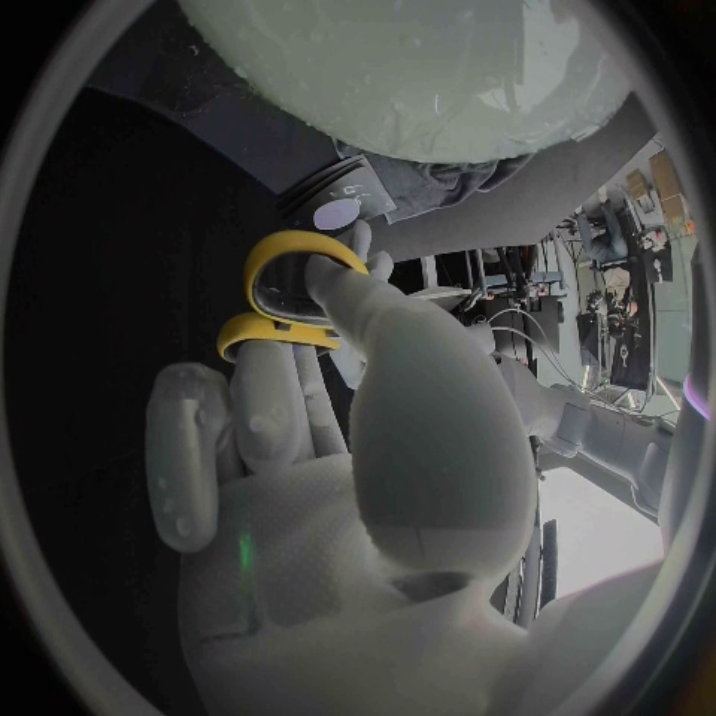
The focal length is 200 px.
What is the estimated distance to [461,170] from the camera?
210mm

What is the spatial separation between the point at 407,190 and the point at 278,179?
0.642ft

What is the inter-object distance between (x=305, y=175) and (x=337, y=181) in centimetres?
4.6

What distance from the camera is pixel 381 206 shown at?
1.038 feet

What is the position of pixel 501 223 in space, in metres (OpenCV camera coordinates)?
(0.352, -0.254, 0.357)

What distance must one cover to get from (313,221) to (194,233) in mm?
291

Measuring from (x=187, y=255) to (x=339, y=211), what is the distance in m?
0.34

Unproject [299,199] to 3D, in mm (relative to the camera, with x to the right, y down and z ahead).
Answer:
(-80, -189, 259)

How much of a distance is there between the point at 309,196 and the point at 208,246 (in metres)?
0.30

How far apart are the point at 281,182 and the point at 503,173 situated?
32.8 cm

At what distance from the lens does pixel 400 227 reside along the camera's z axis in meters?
0.40

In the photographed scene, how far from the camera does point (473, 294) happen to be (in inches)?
51.62

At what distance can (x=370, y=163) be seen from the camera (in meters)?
0.22

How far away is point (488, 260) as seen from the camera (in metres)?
1.21

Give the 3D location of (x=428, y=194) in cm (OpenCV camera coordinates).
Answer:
(12.6, -21.5, 27.8)

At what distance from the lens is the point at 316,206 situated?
28.0 cm

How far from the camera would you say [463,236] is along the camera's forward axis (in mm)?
440

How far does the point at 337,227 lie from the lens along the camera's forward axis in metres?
0.36
